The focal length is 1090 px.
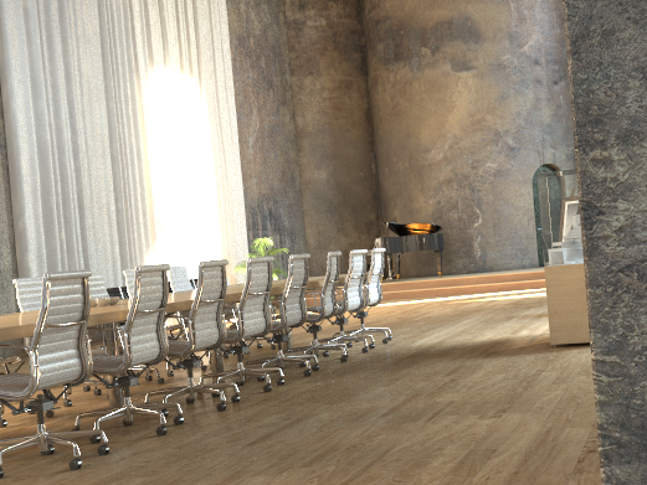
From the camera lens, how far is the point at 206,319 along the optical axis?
299 inches

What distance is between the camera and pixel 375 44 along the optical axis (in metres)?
25.8

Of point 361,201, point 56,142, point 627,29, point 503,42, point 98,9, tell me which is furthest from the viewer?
point 361,201

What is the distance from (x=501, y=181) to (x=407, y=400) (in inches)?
690

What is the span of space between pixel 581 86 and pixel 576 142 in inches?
5.6

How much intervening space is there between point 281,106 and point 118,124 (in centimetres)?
812

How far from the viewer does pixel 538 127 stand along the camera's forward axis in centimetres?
2425

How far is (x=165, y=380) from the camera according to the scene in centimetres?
981

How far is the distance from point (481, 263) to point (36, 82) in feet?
39.3

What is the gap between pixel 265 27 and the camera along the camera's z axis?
24.3 meters

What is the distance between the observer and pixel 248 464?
5273 millimetres

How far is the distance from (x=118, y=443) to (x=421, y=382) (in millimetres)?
2483

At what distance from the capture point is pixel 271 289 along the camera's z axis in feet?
29.9

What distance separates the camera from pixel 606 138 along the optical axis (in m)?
2.80

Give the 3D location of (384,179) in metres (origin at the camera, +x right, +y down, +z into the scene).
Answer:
(1.45, -1.49, 25.92)

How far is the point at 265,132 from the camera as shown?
935 inches

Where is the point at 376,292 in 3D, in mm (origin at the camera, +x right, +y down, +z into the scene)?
(588, 549, 11950)

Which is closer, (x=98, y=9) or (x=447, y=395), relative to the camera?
(x=447, y=395)

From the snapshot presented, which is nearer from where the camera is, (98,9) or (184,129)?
(98,9)

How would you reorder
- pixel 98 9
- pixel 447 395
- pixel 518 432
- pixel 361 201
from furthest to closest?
pixel 361 201, pixel 98 9, pixel 447 395, pixel 518 432

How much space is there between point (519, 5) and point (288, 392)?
18.0 meters

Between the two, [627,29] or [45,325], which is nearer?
[627,29]

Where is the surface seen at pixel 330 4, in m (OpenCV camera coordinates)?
(0.18, -5.61, 26.11)
